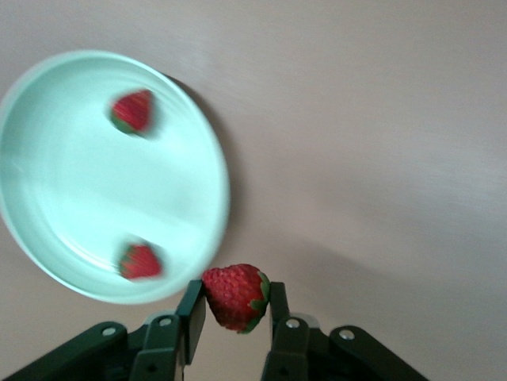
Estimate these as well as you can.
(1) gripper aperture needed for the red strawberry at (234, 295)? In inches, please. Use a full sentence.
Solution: From the image, the width of the red strawberry at (234, 295) is estimated at 1.1 in.
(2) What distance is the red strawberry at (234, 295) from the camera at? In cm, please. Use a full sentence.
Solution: The range from the camera to the red strawberry at (234, 295) is 13.7 cm.
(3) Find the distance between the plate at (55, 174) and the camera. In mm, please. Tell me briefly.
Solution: The depth of the plate at (55, 174) is 267 mm.
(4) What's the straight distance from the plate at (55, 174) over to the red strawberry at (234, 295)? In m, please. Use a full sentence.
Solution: The direct distance between the plate at (55, 174) and the red strawberry at (234, 295) works out to 0.220 m.
